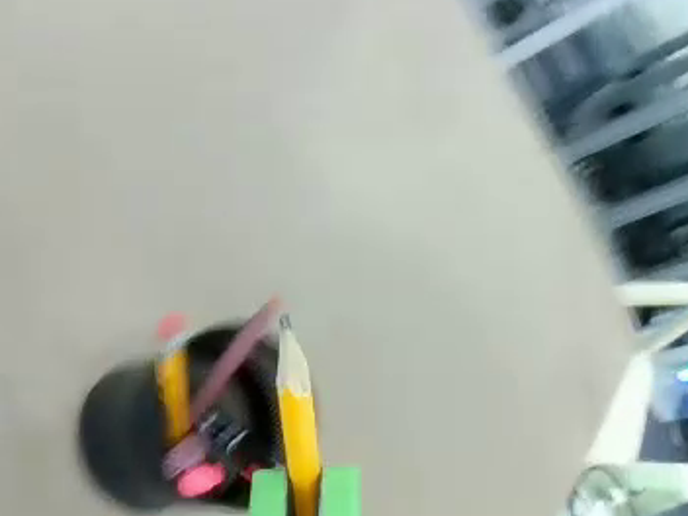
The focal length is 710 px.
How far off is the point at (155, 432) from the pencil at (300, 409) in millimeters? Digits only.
171
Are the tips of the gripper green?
Yes, they are green.
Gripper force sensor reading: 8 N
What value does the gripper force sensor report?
8 N
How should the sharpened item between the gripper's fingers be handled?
Grip it gently but firmly by its shaft and keep its point from striking anything, as the tip could snap.
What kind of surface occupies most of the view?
A plain, pale grey-beige surface
